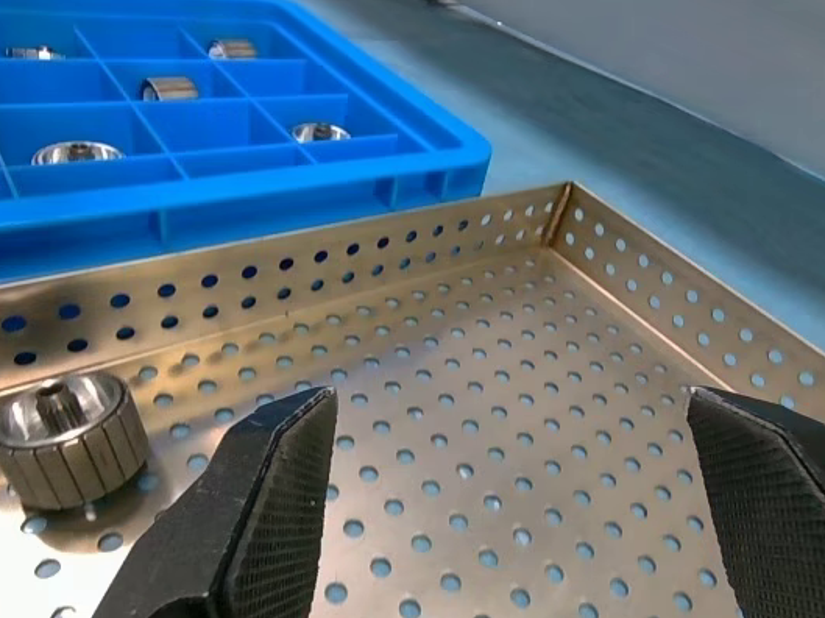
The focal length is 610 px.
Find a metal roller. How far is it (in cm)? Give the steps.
Position in the image: (67, 440)
Endpoints: (44, 383), (96, 498)
Size in the image = sqrt((96 - 44)^2 + (498 - 383)^2) = 126 px
Actual size ≈ 3.4 cm
Distance from the camera = focal length * actual size / size in the image = 610 * 3.4 / 126 = 16.5 cm
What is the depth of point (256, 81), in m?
0.355
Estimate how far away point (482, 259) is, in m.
0.312
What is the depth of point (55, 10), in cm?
32.4
